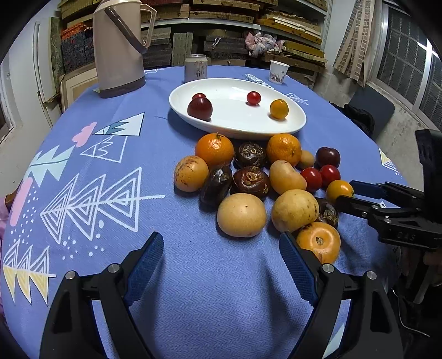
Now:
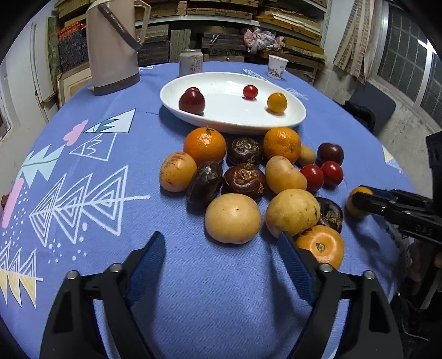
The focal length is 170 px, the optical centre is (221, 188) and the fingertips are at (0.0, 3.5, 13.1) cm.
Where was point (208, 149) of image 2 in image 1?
[218, 153]
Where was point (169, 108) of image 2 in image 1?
[178, 113]
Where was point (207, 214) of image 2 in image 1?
[219, 212]
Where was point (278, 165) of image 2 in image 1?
[280, 168]
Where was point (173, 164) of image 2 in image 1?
[188, 167]
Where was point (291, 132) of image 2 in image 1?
[293, 138]
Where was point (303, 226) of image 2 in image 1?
[305, 221]
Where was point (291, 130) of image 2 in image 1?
[293, 136]
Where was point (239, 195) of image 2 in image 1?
[247, 194]
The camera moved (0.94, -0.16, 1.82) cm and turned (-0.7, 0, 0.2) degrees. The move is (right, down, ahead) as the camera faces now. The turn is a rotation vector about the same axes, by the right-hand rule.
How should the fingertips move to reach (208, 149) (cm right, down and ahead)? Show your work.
Same point in image 1: (218, 153)
Lens distortion: small
Without the rotation = (218, 153) rotated by (0.7, 0, -0.2) degrees = (218, 151)
Shift in x = 218 − 208 = 10 px
Pixels from centre = 218 − 221 = -3 px
Depth = (focal length × move right − pixels from centre × move ahead) ÷ shift = (170 × 0.94 − (-3) × 1.82) ÷ 10 = (159.8 − (-5.46)) ÷ 10 = 165.26 ÷ 10 = 16.5 cm
Right of the camera = (x − centre x) × depth ÷ focal length = (208 − 221) × 16.5 ÷ 170 = -1.3 cm
Down from the camera = (y − centre y) × depth ÷ focal length = (149 − 188) × 16.5 ÷ 170 = -3.8 cm
From the fingertips = (right, down, depth) − fingertips = (-1.3, -3.8, 16.5) − (0.0, 3.5, 13.1) = (-1.3, -7.3, 3.4) cm
Between the fingers? no
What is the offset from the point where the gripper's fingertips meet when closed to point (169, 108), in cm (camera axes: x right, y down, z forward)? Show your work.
Same point in image 1: (178, 113)
Lens distortion: too large to triangulate
Depth ≈ 20.3 cm
Right of the camera ≈ -7.1 cm
Down from the camera ≈ -10.7 cm
From the fingertips = (right, down, depth) − fingertips = (-7.1, -10.7, 20.3) − (0.0, 3.5, 13.1) = (-7.1, -14.2, 7.2) cm
Between the fingers? no
